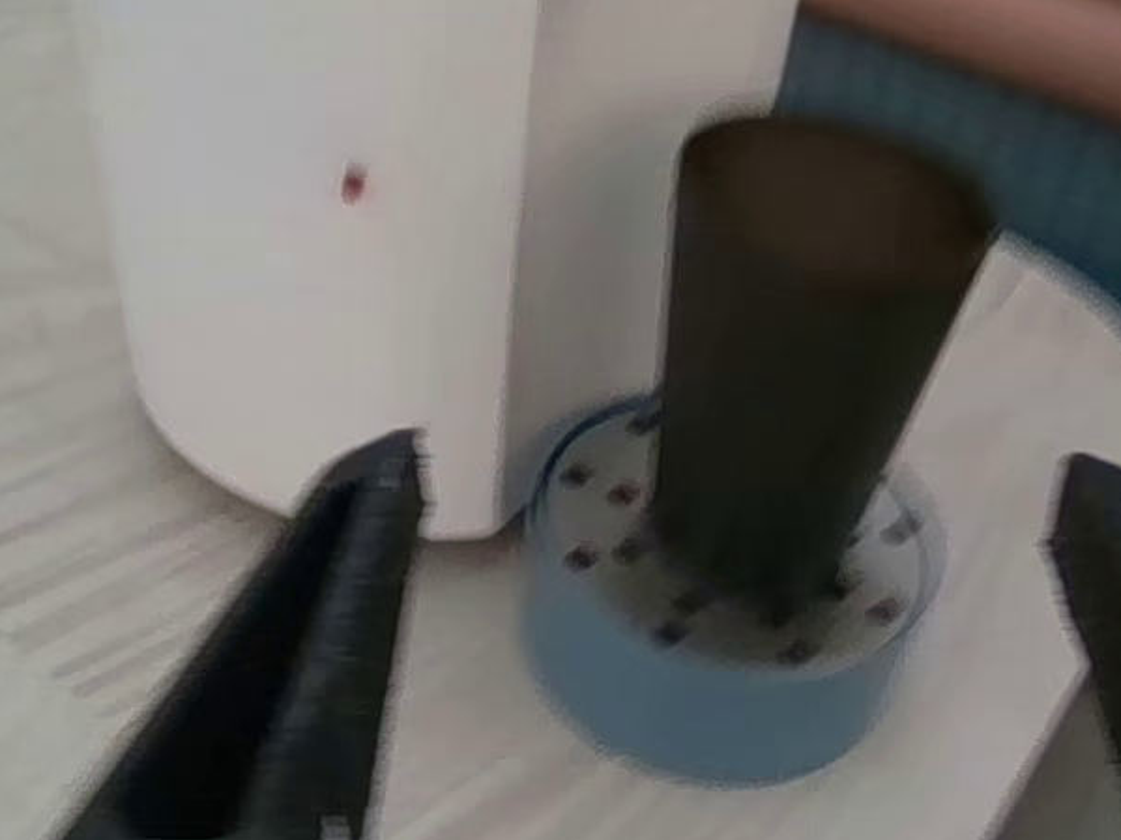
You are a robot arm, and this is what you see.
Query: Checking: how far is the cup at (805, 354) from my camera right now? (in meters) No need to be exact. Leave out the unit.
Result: 0.28
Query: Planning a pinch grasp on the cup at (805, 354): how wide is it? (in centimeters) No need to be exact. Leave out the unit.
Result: 6
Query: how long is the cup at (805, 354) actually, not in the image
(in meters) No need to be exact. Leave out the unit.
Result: 0.12
